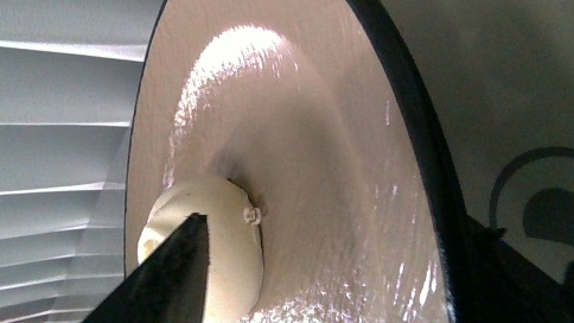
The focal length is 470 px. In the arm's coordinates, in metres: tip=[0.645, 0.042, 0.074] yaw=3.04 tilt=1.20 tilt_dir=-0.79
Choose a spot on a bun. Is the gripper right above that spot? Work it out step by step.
Bun: pixel (228, 251)
Spot straight below the gripper: (371, 224)
Error right in the image ~ -0.061 m
Error up in the image ~ -0.014 m
Image right, in the arm's axes = (cos(yaw), sin(yaw)) = (cos(3.04), sin(3.04)) = (-0.995, 0.101)
Image up, in the arm's axes = (-sin(yaw), cos(yaw)) = (-0.101, -0.995)
Move = error right * image right + error up * image up = -0.061 * (-0.995, 0.101) + (-0.014) * (-0.101, -0.995) = (0.062, 0.008) m
New position = tip + move = (0.645, 0.042) + (0.062, 0.008) = (0.707, 0.050) m
Distance to move = sqrt(0.062**2 + 0.008**2) = 0.063 m
Lined up (within 0.02 m)? 0.063 >= 0.02, so no
